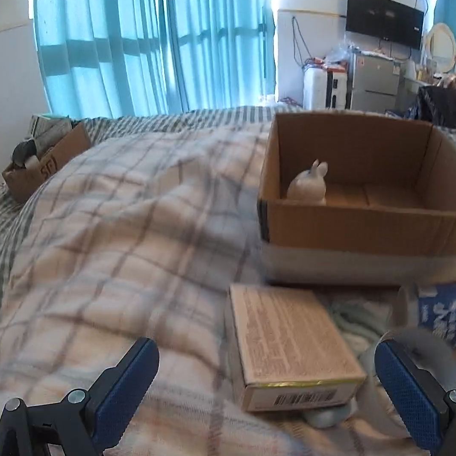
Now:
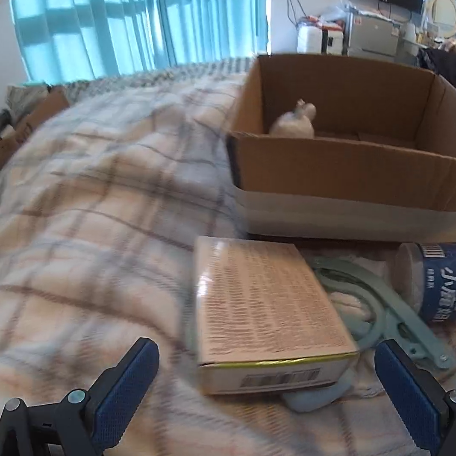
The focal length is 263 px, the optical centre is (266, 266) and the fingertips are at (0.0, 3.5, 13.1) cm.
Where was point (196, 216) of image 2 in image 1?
[225, 264]
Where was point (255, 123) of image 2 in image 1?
[276, 183]
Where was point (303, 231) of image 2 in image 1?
[318, 278]
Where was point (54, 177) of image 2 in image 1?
[89, 217]
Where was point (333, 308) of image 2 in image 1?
[344, 343]
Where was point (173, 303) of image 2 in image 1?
[212, 338]
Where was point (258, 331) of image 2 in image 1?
[288, 360]
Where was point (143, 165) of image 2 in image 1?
[177, 215]
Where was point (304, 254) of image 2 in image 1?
[320, 299]
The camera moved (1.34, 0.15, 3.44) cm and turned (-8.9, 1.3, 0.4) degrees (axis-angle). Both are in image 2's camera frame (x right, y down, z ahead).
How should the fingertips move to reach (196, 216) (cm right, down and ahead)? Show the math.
Same point in image 1: (225, 264)
Lens distortion: too large to triangulate
Depth ≈ 20.9 cm
Right of the camera ≈ -5.8 cm
Down from the camera ≈ -4.1 cm
From the fingertips = (right, down, depth) - fingertips = (-5.8, -4.1, 20.9) - (0.0, 3.5, 13.1) = (-5.8, -7.6, 7.8) cm
Is that point where the fingertips would close? no
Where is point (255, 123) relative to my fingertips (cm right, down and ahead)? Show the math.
Same point in image 1: (276, 183)
Lens distortion: too large to triangulate
Depth ≈ 21.6 cm
Right of the camera ≈ -1.0 cm
Down from the camera ≈ -13.1 cm
From the fingertips = (right, down, depth) - fingertips = (-1.0, -13.1, 21.6) - (0.0, 3.5, 13.1) = (-1.0, -16.6, 8.5) cm
Is that point where the fingertips would close? no
